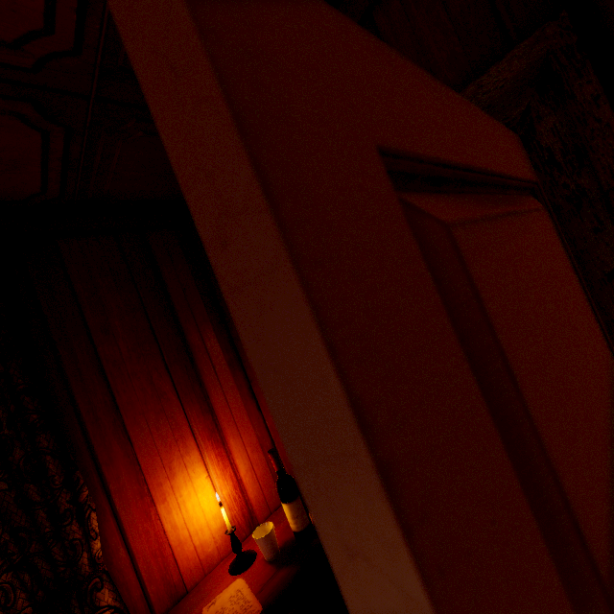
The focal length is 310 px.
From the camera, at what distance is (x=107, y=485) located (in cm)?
149

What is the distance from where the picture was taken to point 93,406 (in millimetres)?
1539

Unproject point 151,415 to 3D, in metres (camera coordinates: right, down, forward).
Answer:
(-0.86, 0.60, 1.69)

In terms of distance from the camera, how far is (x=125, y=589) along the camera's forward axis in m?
1.42

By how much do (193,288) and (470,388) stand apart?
204 cm

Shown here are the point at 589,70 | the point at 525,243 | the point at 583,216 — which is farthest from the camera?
the point at 583,216

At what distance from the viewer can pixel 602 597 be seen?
28 centimetres

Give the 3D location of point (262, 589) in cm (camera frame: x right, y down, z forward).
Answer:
(-20, 127, 138)

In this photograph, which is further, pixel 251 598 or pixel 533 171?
pixel 251 598

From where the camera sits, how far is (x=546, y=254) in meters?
0.59

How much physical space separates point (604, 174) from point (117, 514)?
221 centimetres

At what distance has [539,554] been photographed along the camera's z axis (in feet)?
0.74

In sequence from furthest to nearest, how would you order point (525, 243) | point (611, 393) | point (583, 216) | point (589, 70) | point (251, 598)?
point (251, 598) → point (583, 216) → point (589, 70) → point (611, 393) → point (525, 243)

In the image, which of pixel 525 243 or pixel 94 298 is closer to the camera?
pixel 525 243

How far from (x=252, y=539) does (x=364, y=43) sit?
2192 mm

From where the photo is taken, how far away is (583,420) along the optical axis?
0.41 m

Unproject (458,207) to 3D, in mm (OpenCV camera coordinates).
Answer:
(179, -118, 364)

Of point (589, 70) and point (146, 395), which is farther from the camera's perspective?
point (146, 395)

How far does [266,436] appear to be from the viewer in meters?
2.08

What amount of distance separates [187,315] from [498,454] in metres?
1.98

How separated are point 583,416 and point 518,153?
2.09 feet

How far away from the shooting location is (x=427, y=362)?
20cm

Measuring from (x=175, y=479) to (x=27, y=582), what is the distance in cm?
63
